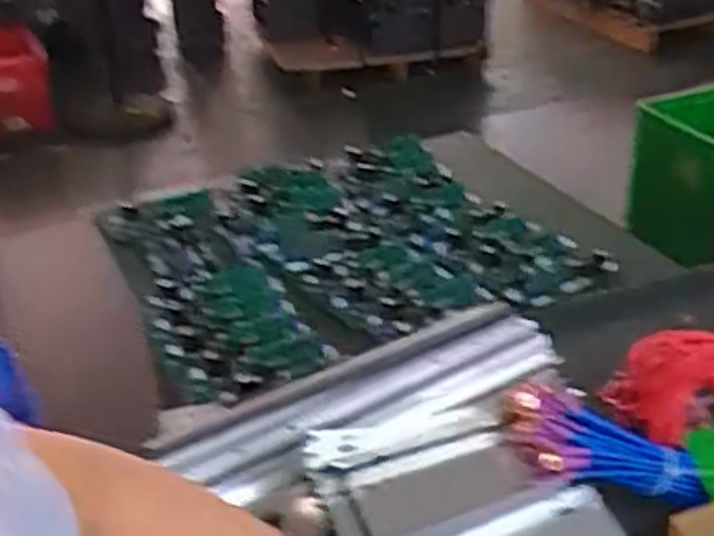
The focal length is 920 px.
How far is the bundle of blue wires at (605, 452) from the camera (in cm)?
78.0
